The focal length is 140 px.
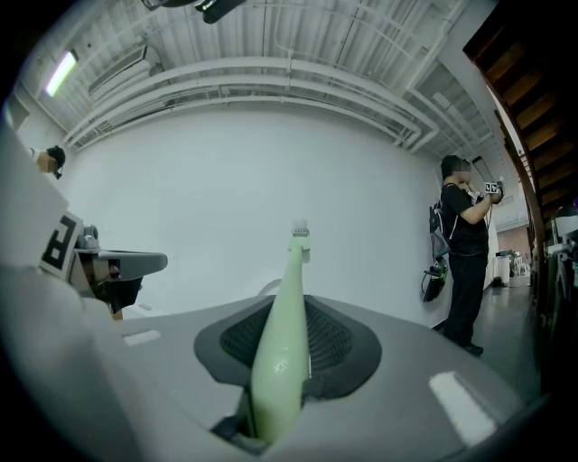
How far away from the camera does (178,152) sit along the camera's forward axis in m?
0.864

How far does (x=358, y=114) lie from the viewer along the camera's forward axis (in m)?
1.047

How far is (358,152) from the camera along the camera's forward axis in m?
1.131

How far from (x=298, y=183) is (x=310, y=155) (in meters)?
0.303

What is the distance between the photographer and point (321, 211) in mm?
908

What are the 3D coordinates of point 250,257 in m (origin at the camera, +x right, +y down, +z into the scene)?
(-0.240, 0.171, 0.766)

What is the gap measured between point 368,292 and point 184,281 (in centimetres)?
119.9

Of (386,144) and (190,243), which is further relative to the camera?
(386,144)

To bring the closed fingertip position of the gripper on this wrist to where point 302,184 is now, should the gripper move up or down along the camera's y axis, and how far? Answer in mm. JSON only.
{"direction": "up", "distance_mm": 365}

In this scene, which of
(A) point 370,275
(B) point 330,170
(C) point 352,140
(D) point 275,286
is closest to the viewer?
(D) point 275,286

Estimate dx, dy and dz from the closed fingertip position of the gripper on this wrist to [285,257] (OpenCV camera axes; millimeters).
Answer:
(-28, 121, 691)

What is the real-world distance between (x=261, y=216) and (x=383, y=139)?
1.691 m

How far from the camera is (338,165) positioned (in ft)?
3.409

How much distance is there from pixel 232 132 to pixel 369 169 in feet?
4.161

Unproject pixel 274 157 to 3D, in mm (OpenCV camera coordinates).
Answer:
(-135, -542, 965)

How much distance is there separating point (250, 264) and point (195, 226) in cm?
43.2

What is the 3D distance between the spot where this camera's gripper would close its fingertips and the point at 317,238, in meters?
0.769

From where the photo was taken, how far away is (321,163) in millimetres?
1015

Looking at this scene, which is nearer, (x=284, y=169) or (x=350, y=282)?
(x=350, y=282)

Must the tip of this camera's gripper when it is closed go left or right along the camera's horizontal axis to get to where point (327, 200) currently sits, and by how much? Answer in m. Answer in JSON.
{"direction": "right", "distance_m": 0.259}

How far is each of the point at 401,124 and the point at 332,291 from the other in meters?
1.988

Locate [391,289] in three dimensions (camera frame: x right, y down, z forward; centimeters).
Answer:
(76.2, 46.6, 85.3)

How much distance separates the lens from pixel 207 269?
711 mm

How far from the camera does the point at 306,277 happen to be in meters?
0.786

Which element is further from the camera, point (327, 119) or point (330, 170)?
point (327, 119)

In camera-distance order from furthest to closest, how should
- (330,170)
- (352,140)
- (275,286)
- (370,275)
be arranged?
(352,140) → (330,170) → (370,275) → (275,286)

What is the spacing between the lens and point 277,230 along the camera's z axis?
831 millimetres
